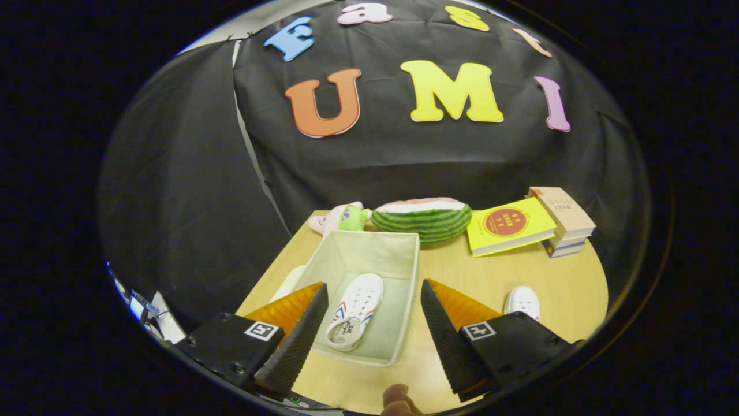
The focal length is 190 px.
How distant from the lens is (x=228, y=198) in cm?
64.3

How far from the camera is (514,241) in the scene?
387mm

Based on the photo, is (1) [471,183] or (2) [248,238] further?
(2) [248,238]

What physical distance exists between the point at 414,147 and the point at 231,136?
2.681 feet

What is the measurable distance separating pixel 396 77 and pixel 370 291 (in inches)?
30.38

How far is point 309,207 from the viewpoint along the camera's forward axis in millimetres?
910

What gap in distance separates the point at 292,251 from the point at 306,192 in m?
0.38

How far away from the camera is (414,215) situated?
0.46 meters

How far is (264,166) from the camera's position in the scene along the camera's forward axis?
817 millimetres

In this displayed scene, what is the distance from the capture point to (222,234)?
2.054 ft

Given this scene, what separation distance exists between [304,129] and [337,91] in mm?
233

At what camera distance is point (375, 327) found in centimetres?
31.8

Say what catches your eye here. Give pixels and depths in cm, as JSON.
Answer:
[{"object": "pale fabric storage box", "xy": [398, 260], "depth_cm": 39.0}, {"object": "yellow book", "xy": [508, 226], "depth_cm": 42.9}, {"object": "watermelon-shaped cushion", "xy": [421, 219], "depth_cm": 45.8}]

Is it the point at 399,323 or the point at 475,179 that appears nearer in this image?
the point at 399,323

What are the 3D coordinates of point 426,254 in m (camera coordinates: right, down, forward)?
(0.146, 0.141, 0.500)

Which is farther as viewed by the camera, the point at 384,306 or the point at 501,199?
the point at 501,199

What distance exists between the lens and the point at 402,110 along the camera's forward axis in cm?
57.5

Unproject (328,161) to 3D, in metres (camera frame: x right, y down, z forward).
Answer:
(-0.194, -0.236, 0.736)
